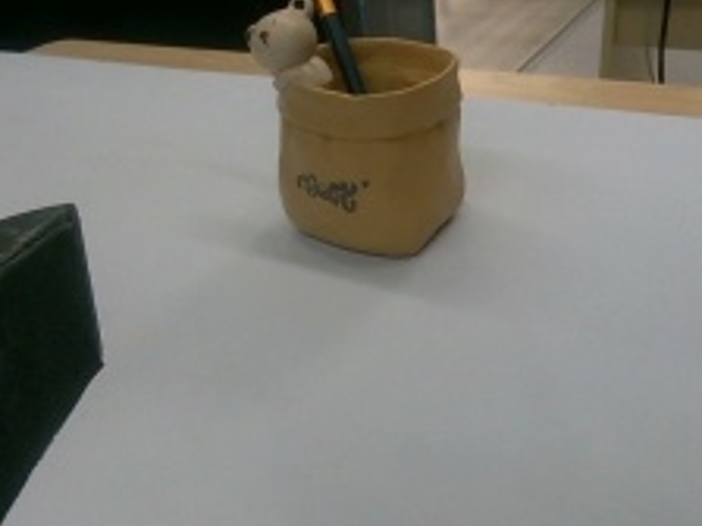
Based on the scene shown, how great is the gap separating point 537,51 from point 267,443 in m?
2.53

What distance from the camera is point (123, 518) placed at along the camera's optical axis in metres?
0.21

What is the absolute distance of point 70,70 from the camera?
23.90 inches

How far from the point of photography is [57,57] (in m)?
0.65

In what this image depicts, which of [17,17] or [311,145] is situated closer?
[311,145]

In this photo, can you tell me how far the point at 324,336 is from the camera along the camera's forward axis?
0.26m

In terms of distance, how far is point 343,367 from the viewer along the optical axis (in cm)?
24.8

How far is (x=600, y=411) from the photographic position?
0.696ft

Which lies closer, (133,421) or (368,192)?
(133,421)

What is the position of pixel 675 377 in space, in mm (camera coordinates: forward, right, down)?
(219, 107, 38)

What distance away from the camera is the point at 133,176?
407mm

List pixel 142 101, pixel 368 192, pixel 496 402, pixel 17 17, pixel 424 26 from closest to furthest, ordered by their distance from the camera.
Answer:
pixel 496 402, pixel 368 192, pixel 142 101, pixel 17 17, pixel 424 26

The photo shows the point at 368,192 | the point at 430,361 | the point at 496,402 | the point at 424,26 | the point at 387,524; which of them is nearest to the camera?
the point at 387,524

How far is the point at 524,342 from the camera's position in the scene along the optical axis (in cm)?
24.4

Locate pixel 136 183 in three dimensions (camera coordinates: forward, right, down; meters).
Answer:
(0.398, -0.123, -0.046)

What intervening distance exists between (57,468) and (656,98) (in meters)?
0.42

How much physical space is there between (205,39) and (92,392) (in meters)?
1.49

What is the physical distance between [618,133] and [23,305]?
0.36 m

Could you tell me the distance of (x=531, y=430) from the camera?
210mm

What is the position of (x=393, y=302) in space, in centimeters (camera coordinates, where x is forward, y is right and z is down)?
(27.5, 1.7, 1.6)

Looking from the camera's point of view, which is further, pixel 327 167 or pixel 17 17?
pixel 17 17

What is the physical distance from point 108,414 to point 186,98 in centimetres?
32.0
